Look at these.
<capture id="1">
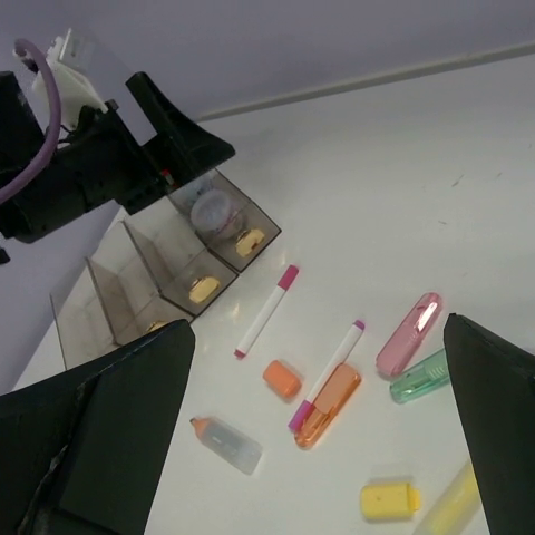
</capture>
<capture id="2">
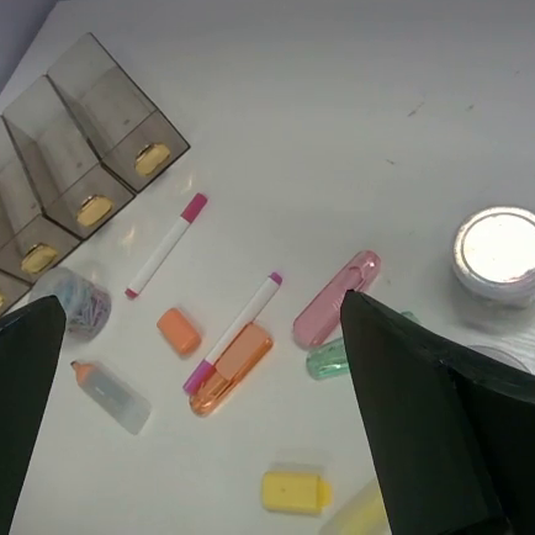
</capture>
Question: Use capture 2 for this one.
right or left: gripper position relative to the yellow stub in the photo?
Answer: right

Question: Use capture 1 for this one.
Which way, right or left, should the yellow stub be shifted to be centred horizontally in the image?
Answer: left

